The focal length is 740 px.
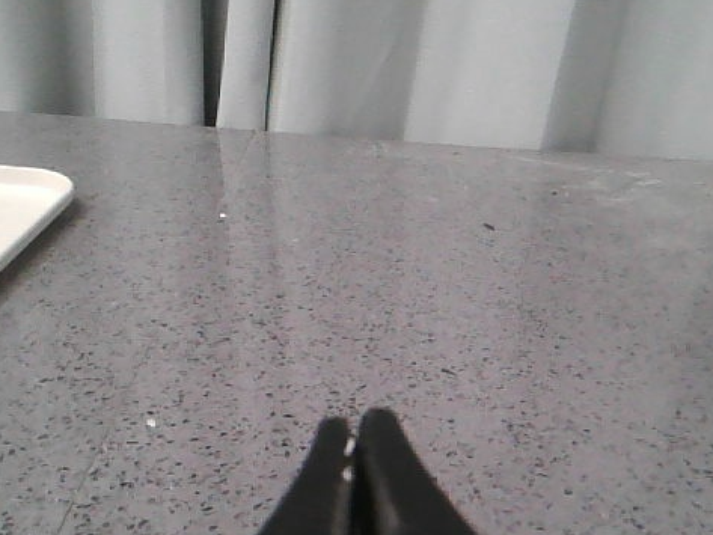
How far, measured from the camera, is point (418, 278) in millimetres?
383

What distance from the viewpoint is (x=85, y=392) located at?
0.891 feet

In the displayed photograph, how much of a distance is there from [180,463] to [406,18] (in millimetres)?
478

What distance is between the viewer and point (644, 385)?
30.6 cm

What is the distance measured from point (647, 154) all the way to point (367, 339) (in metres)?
0.45

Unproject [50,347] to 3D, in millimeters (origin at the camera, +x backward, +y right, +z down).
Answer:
(-297, -122, 32)

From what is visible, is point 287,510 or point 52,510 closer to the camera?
point 287,510

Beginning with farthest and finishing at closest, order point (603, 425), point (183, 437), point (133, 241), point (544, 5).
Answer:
point (544, 5) > point (133, 241) > point (603, 425) > point (183, 437)

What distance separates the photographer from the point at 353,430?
24.2cm

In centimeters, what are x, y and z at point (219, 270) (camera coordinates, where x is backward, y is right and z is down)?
(-37.4, -6.9, 0.2)

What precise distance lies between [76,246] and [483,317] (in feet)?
0.69

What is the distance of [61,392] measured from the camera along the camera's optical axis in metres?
0.27

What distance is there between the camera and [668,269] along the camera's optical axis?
419 mm

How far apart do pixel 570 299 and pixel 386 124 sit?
1.072ft

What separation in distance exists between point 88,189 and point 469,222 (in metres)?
0.24

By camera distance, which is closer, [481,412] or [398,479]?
[398,479]

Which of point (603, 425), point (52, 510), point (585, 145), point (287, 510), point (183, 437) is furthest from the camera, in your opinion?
point (585, 145)

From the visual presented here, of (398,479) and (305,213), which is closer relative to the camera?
(398,479)

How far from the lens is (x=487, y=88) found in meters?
0.63

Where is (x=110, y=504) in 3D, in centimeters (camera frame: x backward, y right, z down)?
(-22.3, -7.3, 7.1)

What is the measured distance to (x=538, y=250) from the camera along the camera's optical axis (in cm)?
42.9

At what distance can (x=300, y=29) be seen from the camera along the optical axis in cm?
59.3

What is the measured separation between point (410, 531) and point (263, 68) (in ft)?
1.87
